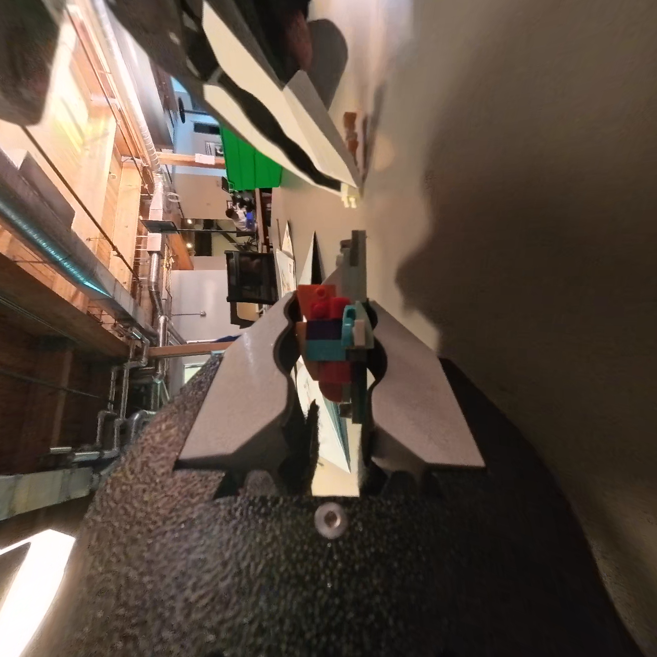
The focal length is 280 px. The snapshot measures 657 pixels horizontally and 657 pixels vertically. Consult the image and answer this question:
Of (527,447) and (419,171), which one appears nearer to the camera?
(527,447)

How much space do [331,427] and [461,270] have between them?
199 mm

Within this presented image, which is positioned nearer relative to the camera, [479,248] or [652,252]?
[652,252]

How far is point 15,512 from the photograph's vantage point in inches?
91.04

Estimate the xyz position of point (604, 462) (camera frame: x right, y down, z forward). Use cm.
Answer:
(6.2, 3.0, 6.2)

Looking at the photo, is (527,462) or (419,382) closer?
(527,462)

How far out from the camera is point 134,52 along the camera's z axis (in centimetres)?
448.0

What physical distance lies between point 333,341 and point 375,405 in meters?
0.035

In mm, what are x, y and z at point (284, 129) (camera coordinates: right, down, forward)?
(-24, -109, 151)

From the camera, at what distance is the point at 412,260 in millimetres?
130

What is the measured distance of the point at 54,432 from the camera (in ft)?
10.676

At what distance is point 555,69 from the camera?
0.067m

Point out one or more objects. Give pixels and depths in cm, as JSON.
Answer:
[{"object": "table", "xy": [533, 249], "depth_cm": 7.5}, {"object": "black box", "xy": [250, 277], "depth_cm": 223.6}]

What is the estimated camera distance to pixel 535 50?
71 mm

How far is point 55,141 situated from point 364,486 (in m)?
6.010

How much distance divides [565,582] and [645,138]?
0.081m

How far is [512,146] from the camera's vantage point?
0.256ft

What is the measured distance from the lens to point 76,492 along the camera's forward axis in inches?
121.03
